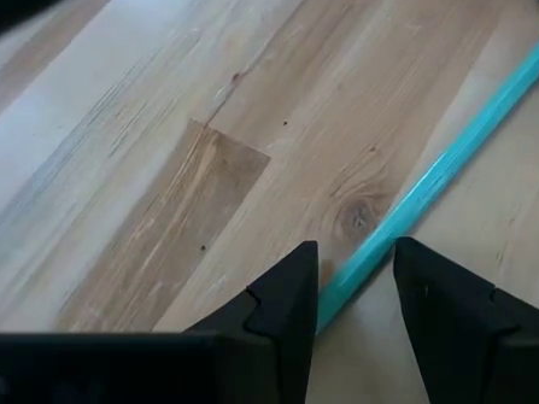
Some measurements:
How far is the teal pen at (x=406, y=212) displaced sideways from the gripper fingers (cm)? Right: 1.4 cm
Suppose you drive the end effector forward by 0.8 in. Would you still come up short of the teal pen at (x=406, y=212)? No
